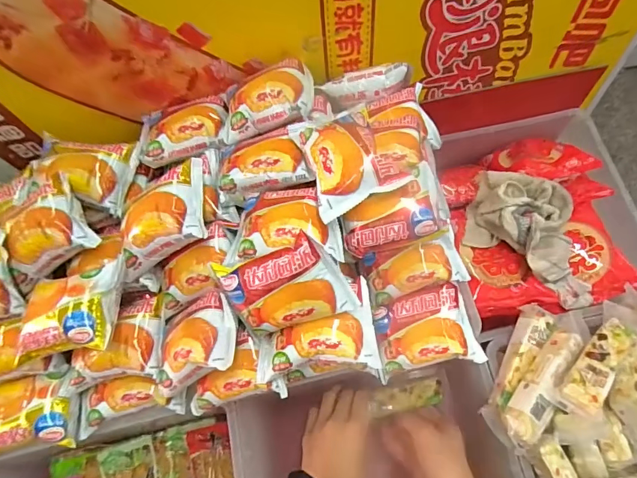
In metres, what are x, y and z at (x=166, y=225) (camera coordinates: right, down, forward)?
(-0.120, -0.011, 0.345)

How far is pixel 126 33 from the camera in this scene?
365 millimetres

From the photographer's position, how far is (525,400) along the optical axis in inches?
16.51

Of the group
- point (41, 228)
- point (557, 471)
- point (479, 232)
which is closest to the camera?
point (41, 228)

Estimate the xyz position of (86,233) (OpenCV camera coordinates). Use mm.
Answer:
(-193, -4, 371)

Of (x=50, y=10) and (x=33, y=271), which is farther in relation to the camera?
(x=33, y=271)

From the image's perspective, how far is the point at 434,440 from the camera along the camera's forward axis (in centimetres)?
41.4

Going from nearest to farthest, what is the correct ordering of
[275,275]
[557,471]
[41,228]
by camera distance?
[275,275] < [41,228] < [557,471]

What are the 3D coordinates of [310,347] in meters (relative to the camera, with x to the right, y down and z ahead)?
(-0.006, 0.091, 0.349)

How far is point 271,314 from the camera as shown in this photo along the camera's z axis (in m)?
0.337

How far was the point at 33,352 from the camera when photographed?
0.358 metres

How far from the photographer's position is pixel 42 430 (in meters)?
0.377

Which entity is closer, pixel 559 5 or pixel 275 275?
pixel 275 275

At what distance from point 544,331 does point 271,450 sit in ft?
1.146

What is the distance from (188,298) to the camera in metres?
0.379

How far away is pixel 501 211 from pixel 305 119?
27.6 cm

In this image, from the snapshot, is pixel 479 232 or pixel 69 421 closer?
pixel 69 421

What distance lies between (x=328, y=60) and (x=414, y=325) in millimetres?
285

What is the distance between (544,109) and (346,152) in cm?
39.3

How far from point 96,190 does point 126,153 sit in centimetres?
4.6

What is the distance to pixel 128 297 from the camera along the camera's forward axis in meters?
0.408

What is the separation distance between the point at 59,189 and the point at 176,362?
0.185 meters

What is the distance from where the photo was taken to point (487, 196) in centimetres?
53.2
